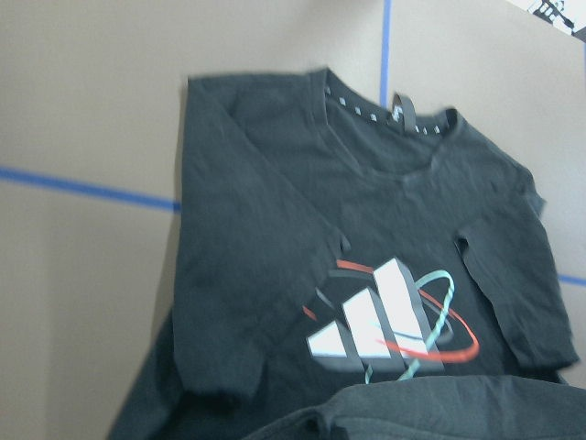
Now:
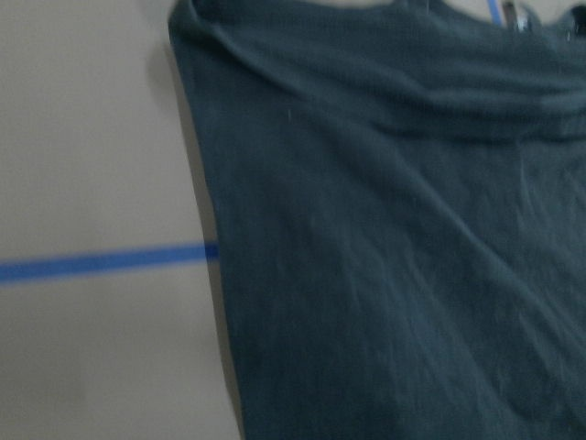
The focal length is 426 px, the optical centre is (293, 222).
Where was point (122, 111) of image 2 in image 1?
[97, 104]
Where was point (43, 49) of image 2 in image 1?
[62, 60]
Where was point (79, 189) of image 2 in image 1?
[59, 141]
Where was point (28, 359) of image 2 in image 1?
[4, 222]
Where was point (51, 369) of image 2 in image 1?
[14, 231]
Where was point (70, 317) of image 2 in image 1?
[33, 208]
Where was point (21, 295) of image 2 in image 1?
[10, 188]
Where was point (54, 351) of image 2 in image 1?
[19, 223]
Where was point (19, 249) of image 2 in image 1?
[16, 164]
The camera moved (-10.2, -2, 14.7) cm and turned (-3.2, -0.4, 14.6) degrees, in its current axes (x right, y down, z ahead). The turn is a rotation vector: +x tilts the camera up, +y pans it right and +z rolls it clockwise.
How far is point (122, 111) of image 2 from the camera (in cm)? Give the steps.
Same point in image 1: (97, 104)
Lens distortion: small
With the camera's turn undone = (97, 104) rotated by (3.2, 0.4, -14.6) degrees = (71, 133)
Parallax in x = 71 - 122 = -51 px
Pixels from centre = 71 - 293 = -222 px
Depth = (focal length * move right - pixels from centre * move ahead) / parallax = (426 * (-10.2) - (-222) * 14.7) / (-51) = (-4345.2 - (-3263.4)) / (-51) = -1081.8 / (-51) = 21.2 cm
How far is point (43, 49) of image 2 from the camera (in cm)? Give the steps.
Same point in image 1: (62, 60)
Lens distortion: small
With the camera's turn undone = (62, 60) rotated by (3.2, 0.4, -14.6) degrees = (25, 98)
Parallax in y = 98 - 49 = 49 px
Pixels from centre = 98 - 222 = -124 px
Depth = (focal length * move down - pixels from centre * move ahead) / parallax = (426 * (-2) - (-124) * 14.7) / 49 = (-852 - (-1822.8)) / 49 = 970.8 / 49 = 19.8 cm
